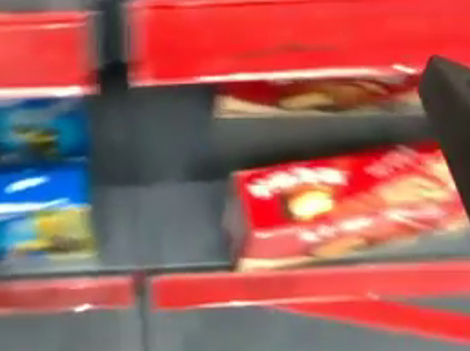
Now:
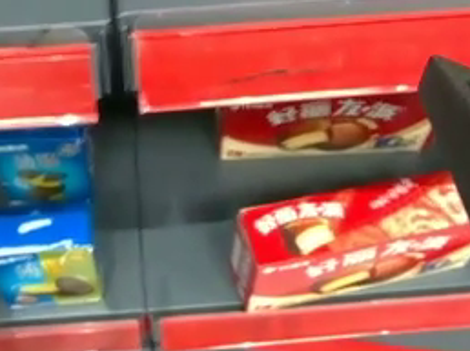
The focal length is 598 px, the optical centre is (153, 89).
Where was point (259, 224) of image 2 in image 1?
[255, 188]
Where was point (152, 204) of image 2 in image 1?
[148, 161]
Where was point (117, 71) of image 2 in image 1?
[114, 40]
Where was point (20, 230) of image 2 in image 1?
[14, 187]
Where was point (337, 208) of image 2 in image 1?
[336, 174]
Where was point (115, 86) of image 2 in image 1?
[112, 54]
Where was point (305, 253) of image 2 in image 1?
[300, 219]
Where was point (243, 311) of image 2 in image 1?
[235, 272]
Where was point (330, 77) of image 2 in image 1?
[336, 54]
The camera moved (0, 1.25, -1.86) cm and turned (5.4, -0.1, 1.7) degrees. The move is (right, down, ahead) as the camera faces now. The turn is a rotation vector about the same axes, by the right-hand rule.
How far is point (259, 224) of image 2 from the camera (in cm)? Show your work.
Match in image 1: (255, 188)
Lens distortion: small
Corrected for the turn = (255, 188) rotated by (-5.4, 0.1, -1.7) degrees = (262, 244)
Disparity in y = 244 - 224 = 20 px
Pixels from centre = 244 - 89 = 155 px
Depth = (focal length × move down - pixels from centre × move ahead) / disparity = (598 × 1.25 - 155 × (-1.86)) / 20 = (747.5 - (-288.3)) / 20 = 1035.8 / 20 = 51.8 cm
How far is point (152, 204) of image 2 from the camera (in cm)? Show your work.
Match in image 1: (148, 161)
Lens distortion: small
Corrected for the turn = (148, 161) rotated by (-5.4, 0.1, -1.7) degrees = (152, 219)
Disparity in y = 219 - 204 = 15 px
Pixels from centre = 219 - 89 = 130 px
Depth = (focal length × move down - pixels from centre × move ahead) / disparity = (598 × 1.25 - 130 × (-1.86)) / 15 = (747.5 - (-241.8)) / 15 = 989.3 / 15 = 66.0 cm
